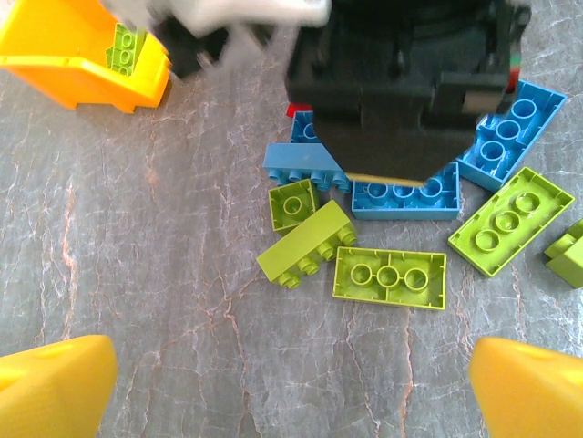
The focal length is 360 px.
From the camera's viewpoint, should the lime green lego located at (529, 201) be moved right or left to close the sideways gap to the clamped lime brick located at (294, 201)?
left
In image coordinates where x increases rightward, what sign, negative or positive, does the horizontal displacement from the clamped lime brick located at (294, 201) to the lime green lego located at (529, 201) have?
positive
